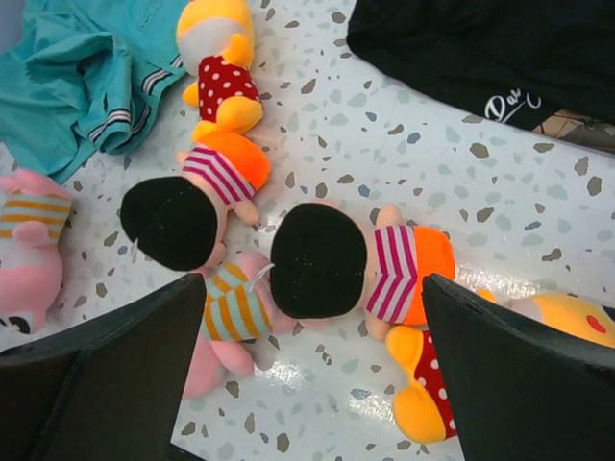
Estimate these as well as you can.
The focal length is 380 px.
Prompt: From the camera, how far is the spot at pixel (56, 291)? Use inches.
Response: 18.6in

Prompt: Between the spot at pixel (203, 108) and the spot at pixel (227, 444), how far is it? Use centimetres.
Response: 38.2cm

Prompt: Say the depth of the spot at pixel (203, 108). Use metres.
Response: 0.449m

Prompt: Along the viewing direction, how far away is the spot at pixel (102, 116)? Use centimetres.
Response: 47.4cm

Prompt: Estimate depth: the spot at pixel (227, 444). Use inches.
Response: 15.9in

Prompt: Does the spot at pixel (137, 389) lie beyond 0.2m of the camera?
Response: No

